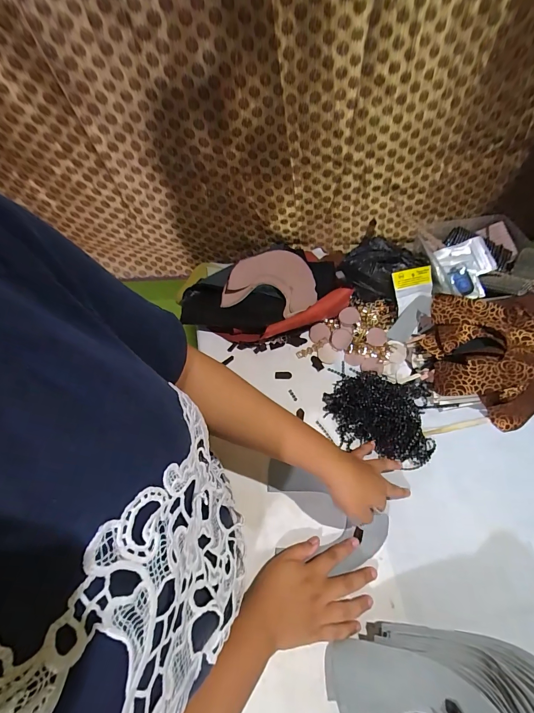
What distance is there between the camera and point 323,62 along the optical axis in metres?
0.439

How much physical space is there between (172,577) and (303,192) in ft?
2.012

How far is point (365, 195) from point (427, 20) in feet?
0.784

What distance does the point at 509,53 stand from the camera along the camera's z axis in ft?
1.436

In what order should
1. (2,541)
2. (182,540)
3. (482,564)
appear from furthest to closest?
(482,564) > (182,540) > (2,541)

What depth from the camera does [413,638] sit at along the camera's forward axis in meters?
0.336

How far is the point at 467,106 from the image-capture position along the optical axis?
0.486 m

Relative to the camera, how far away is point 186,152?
1.726ft

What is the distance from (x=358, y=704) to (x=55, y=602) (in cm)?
35.8

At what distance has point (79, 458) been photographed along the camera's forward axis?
155 millimetres

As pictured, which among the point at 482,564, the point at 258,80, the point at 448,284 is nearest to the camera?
the point at 482,564

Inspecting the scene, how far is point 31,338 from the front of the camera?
15.2 cm

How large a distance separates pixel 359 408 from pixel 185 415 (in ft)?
1.077

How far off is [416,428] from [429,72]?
1.661 feet

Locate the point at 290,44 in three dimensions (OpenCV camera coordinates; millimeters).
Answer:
(31, -420, 434)

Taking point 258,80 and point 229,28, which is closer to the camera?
point 229,28

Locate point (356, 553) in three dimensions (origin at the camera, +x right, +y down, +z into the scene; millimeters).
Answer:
(112, 247, 405)

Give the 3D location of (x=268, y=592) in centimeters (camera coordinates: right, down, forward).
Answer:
(0.1, 26.3, 35.9)

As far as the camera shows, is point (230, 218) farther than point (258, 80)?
Yes

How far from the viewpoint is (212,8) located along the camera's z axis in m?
0.393

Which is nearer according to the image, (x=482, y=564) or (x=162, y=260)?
(x=482, y=564)

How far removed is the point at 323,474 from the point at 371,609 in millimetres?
180

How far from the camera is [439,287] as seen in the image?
583 mm
